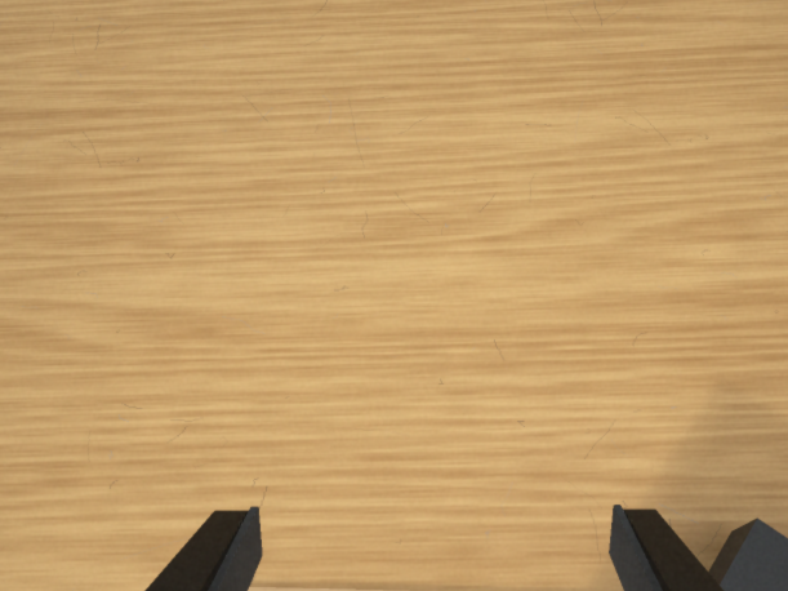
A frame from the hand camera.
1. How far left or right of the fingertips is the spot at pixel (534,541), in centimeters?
Approximately 3.4 cm right.
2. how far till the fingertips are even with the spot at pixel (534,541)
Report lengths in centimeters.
10.2 cm.
